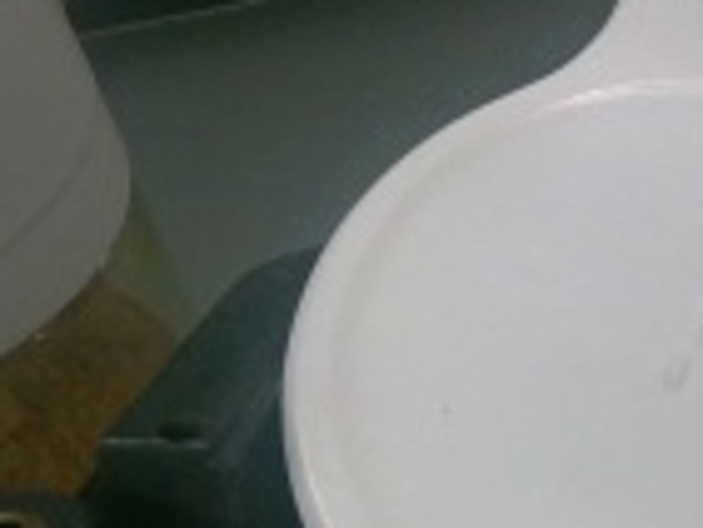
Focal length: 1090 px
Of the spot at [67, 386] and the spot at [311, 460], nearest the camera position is the spot at [311, 460].
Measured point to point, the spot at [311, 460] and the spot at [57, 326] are 7.2 centimeters apart.
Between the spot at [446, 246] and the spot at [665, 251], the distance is 1.6 centimeters.
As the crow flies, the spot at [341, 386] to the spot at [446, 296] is 1.0 centimeters.
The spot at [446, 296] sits 7.6 centimeters from the camera.
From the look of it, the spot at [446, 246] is 7.9 centimeters from the camera.
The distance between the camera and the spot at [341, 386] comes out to 7.2 centimeters.
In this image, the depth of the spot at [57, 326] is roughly 13.4 centimeters.
